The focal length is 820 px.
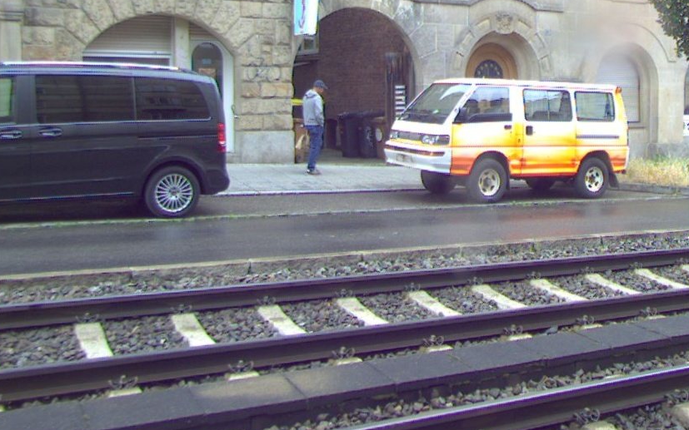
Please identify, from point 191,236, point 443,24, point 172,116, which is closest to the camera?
point 191,236

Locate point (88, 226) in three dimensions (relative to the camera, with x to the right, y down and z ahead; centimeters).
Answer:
(-288, 10, 991)

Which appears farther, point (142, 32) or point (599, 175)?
point (142, 32)

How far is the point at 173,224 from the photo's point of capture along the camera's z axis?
10955 millimetres

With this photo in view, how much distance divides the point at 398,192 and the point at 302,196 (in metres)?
1.70

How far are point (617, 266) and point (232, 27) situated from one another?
32.6 feet

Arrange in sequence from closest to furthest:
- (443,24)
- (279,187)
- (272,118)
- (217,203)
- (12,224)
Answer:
(12,224)
(217,203)
(279,187)
(272,118)
(443,24)

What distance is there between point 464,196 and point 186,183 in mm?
4372

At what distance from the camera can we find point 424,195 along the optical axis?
12987mm

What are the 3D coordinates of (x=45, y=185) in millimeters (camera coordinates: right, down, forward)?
(-3547, -373, 10407)

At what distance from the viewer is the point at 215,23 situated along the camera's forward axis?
15636 millimetres

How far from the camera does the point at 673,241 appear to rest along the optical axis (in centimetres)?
863

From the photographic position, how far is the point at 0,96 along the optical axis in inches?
404

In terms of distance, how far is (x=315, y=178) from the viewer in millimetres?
14270

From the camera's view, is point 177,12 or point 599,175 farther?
point 177,12

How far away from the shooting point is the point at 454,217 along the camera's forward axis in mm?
12920

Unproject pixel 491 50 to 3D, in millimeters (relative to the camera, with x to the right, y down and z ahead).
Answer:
(3448, -3724, 18842)

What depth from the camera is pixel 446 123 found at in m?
12.6

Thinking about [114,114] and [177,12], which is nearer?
[114,114]

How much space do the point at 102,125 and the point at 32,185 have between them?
1.03 m

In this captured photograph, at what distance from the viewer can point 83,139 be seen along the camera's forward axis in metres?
10.4

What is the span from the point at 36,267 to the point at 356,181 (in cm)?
553

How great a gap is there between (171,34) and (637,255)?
10.3 metres
